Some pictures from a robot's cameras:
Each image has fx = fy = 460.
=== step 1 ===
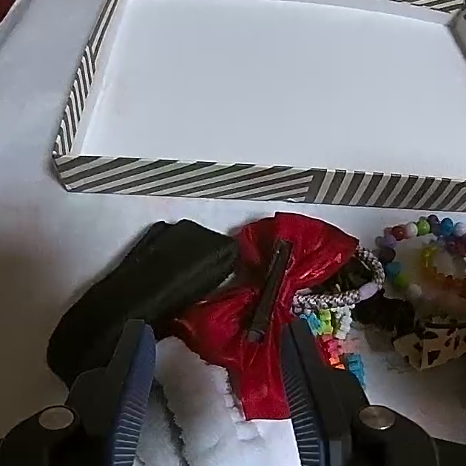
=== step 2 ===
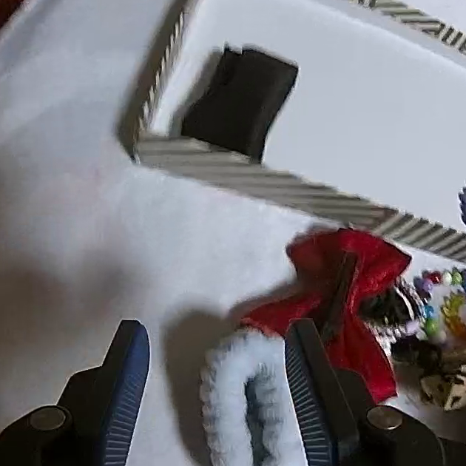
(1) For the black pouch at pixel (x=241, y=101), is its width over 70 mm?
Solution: no
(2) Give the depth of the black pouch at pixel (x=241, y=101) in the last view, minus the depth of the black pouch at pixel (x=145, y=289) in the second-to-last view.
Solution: 61 mm
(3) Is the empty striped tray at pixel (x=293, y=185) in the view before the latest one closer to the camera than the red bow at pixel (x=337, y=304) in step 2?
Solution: no
